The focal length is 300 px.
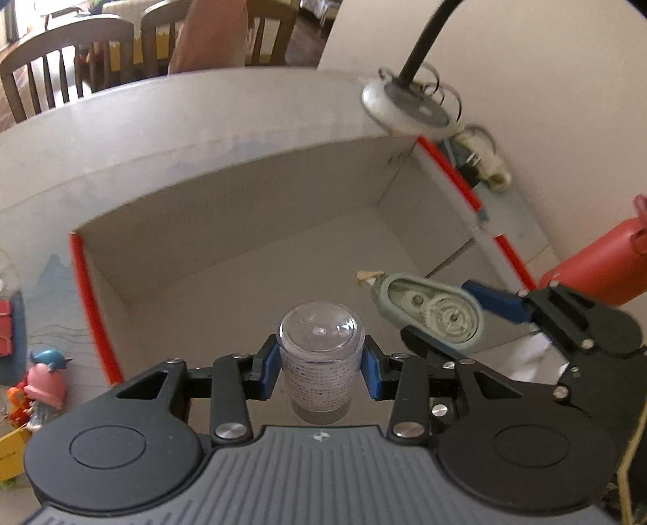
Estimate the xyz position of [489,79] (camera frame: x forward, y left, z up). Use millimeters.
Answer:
(461, -350, 394)

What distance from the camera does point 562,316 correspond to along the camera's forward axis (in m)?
0.135

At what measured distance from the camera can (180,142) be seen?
0.965 ft

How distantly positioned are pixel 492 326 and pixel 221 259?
24.3 centimetres

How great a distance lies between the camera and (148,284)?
20.3 centimetres

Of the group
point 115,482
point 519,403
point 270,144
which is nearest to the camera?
point 115,482

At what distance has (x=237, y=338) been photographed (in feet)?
0.724

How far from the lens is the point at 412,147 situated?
24.4cm

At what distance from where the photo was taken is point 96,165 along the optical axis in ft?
0.826

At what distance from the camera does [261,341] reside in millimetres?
225

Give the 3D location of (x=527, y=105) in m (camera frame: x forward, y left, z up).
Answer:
(0.416, -0.400, 0.317)

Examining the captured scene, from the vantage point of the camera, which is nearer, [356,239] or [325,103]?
[356,239]

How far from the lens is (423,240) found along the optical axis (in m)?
0.280

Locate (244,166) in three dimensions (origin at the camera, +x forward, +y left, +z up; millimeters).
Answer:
(167, 44, 61)

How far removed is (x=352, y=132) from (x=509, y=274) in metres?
0.278

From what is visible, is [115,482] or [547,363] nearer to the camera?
[115,482]

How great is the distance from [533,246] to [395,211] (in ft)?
0.952

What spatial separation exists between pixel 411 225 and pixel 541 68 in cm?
46.7

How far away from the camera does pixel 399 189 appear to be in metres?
0.281

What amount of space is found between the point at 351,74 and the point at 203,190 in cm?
45.0

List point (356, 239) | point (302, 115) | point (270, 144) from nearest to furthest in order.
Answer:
point (356, 239)
point (270, 144)
point (302, 115)

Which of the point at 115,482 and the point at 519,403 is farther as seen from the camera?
the point at 519,403

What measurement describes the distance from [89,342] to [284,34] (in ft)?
2.956
